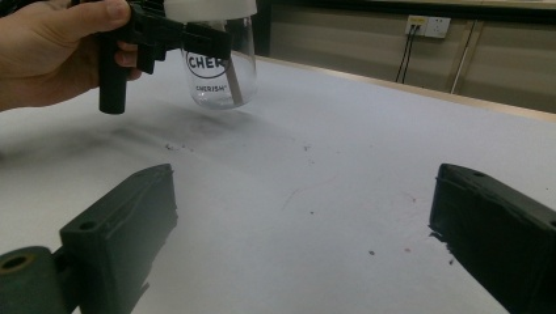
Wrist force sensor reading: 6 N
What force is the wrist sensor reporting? The wrist sensor is reporting a force of 6 N.
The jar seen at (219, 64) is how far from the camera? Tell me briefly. The jar seen at (219, 64) has a depth from the camera of 25.5 centimetres.
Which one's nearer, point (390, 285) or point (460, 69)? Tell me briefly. Looking at point (390, 285) and point (460, 69), what sits nearer the lens is point (390, 285).
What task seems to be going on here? A hand-held black gripper seems to be grasping or moving a clear container.
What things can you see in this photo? There is a hand holding a black device, a clear container with a pale lid, a white tabletop, dark gripper jaws, and a wall outlet with cables.
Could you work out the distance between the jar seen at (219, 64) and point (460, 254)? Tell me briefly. The vector from the jar seen at (219, 64) to point (460, 254) has a length of 23.2 centimetres.
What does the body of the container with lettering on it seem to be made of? Clear plastic or glass
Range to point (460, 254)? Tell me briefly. In this image, the depth of point (460, 254) is roughly 8.1 centimetres.
